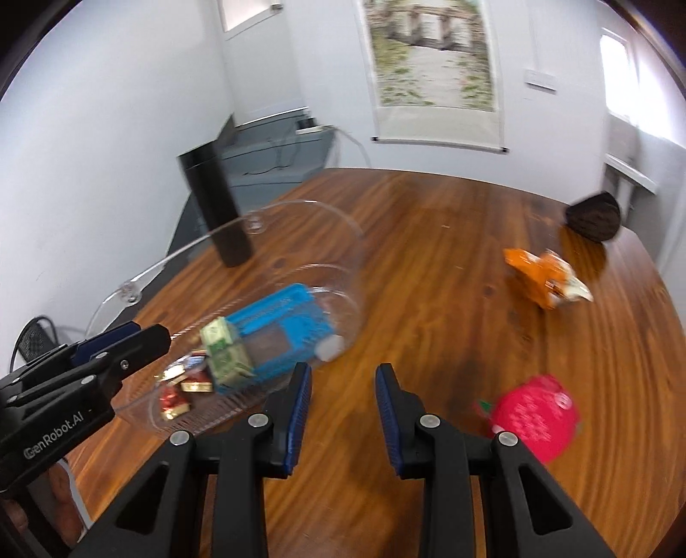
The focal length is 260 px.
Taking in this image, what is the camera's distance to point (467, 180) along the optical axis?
579 millimetres

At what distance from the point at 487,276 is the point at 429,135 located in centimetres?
132.6

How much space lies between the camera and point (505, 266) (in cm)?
32.9

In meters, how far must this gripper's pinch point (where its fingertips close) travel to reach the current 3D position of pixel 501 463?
0.088

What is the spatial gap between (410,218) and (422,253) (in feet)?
0.371

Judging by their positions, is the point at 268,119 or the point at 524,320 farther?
the point at 268,119

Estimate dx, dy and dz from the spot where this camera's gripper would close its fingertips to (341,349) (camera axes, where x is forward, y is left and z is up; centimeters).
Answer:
(14.2, 0.1, -1.3)

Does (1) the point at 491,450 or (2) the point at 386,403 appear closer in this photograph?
(1) the point at 491,450

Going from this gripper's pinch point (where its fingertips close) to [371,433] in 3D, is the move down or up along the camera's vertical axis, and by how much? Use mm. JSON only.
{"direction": "down", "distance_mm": 78}

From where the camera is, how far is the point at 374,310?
31.1 cm

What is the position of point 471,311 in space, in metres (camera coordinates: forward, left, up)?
(0.284, -0.152, -0.013)

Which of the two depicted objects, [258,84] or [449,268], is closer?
[449,268]

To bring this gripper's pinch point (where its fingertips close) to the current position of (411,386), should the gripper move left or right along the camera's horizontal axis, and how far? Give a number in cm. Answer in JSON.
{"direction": "right", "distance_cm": 6.4}

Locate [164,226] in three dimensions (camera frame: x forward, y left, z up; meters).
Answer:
(1.497, 1.243, 0.520)

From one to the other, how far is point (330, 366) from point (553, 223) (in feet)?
1.702

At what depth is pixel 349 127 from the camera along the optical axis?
1.409 metres

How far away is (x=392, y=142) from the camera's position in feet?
4.489

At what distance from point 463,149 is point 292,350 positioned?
1502 millimetres

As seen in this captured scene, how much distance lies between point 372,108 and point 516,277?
1.456m

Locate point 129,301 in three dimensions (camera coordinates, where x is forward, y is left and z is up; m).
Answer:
(0.219, 0.232, -0.001)

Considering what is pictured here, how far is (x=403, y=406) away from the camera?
0.287ft

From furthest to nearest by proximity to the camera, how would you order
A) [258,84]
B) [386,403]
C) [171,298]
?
[258,84]
[171,298]
[386,403]

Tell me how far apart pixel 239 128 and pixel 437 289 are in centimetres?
226.7

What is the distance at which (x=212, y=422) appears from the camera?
0.229m

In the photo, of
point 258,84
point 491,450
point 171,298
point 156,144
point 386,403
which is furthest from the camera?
point 258,84

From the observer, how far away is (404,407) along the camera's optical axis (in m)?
0.087

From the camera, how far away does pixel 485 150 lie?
1.134 m
